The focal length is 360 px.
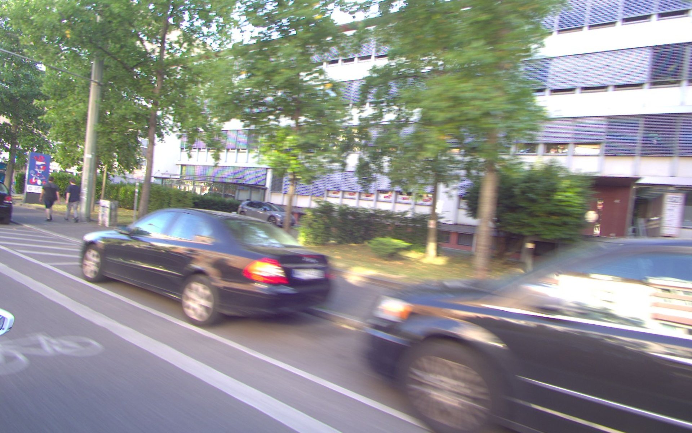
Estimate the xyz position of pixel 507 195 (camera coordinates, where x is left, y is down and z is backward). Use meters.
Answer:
(-6.33, -1.19, -14.10)

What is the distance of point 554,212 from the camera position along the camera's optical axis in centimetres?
1220

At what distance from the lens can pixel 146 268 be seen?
5194 mm

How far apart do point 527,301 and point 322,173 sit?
26.5 feet

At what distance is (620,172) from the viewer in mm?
18316

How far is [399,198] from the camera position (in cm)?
2468

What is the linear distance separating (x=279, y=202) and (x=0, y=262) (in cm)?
2357

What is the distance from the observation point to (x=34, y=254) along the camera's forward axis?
26.4 feet

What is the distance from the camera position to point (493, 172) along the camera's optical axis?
8128mm

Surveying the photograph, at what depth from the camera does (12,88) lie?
2260 centimetres

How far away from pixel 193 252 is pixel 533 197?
452 inches

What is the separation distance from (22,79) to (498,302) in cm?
3489

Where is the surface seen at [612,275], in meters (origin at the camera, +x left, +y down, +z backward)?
(-1.80, 0.32, -2.43)

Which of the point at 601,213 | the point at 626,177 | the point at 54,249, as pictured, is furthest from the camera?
the point at 601,213

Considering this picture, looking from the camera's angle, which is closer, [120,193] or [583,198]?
[583,198]

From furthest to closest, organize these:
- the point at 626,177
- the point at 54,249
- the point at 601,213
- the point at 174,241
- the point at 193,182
1. the point at 193,182
2. the point at 601,213
3. the point at 626,177
4. the point at 54,249
5. the point at 174,241

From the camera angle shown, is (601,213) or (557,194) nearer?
(557,194)

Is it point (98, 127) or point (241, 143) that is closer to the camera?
point (98, 127)

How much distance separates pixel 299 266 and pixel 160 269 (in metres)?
2.00

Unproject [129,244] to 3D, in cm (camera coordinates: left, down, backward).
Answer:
(342, 27, -557)

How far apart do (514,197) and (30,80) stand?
31.6 metres

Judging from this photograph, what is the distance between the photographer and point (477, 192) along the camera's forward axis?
662 inches

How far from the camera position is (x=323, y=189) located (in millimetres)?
27695
